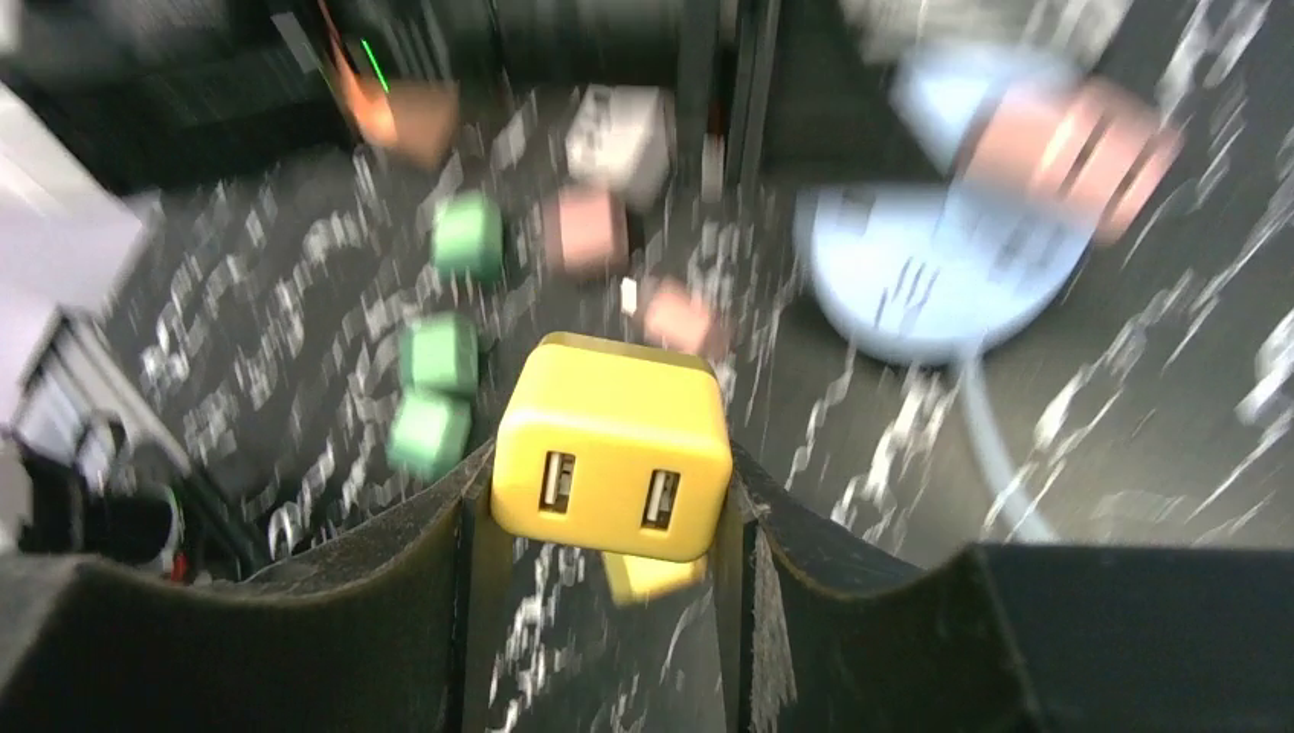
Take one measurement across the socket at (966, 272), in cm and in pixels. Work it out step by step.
True size ≈ 9.9 cm
Edges: (809, 277), (1071, 269)
Apparent size = sqrt((1071 - 809)^2 + (277 - 269)^2) = 262 px
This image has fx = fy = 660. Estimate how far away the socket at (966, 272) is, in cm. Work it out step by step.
Distance from the camera = focal length * true size / apparent size = 660 * 9.9 / 262 = 24.9 cm
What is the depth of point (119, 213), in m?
0.660
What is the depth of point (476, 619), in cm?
10.6
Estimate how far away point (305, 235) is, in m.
0.546
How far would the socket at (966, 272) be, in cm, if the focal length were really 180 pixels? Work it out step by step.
Distance from the camera = focal length * true size / apparent size = 180 * 9.9 / 262 = 6.8 cm
